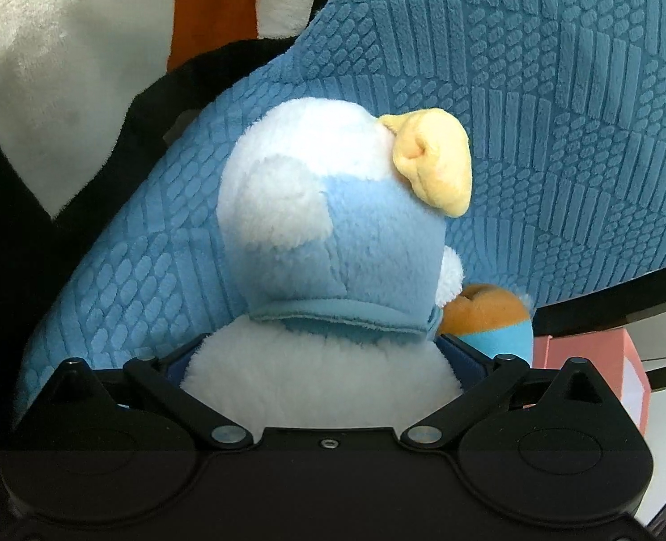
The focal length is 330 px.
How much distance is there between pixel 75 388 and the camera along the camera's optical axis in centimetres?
7.1

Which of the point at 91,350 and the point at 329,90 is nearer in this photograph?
the point at 91,350

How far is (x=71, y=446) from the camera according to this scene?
0.045 m

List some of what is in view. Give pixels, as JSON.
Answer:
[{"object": "blue textured cushion", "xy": [553, 131]}]

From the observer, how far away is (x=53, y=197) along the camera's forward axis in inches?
4.47

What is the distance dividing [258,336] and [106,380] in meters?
0.054

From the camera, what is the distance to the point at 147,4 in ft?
0.343

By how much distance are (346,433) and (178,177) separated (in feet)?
0.557

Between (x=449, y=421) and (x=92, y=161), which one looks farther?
(x=92, y=161)

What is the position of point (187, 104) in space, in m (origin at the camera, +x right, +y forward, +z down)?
(-0.093, 0.182, -0.106)

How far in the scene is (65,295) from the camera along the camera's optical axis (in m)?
0.134

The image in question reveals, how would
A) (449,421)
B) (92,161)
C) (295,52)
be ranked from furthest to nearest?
1. (295,52)
2. (92,161)
3. (449,421)

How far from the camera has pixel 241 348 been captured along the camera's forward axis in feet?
0.357

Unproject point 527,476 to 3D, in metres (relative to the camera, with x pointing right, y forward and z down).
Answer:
(0.035, 0.044, 0.037)

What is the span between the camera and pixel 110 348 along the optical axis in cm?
14.1

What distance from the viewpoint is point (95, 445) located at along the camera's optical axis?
0.048 m

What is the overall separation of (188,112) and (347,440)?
0.206m

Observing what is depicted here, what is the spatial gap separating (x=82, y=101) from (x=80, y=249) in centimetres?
7.5
